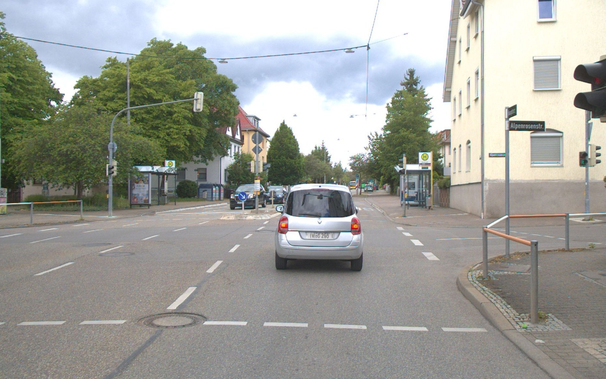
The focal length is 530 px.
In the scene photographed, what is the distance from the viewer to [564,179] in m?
23.0

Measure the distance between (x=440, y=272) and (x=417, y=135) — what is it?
6036cm

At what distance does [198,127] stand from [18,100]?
16.8 metres

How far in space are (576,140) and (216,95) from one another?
1570 inches

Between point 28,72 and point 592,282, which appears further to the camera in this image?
point 28,72

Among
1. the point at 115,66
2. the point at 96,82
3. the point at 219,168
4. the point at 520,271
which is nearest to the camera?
the point at 520,271

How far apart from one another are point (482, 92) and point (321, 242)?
17.4 m

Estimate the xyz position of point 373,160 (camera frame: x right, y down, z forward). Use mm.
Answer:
(9709, -3790, 72803)

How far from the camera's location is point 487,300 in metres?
7.24

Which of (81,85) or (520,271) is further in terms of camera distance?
(81,85)

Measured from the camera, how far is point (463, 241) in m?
15.8

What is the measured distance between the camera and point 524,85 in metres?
23.3

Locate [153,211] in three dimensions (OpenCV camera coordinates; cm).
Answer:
(-964, 137, 3430)

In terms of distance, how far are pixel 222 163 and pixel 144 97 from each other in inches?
674

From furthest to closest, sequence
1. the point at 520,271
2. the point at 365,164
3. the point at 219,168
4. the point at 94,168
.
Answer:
the point at 365,164 → the point at 219,168 → the point at 94,168 → the point at 520,271

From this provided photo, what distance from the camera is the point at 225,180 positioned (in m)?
63.9

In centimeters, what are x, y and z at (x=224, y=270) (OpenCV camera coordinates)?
(-144, 144, 983)

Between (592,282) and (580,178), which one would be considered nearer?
(592,282)

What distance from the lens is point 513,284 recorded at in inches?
316

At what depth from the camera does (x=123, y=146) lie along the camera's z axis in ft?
111

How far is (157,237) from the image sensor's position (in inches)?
665

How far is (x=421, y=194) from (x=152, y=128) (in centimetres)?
2297

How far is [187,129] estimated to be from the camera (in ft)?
149
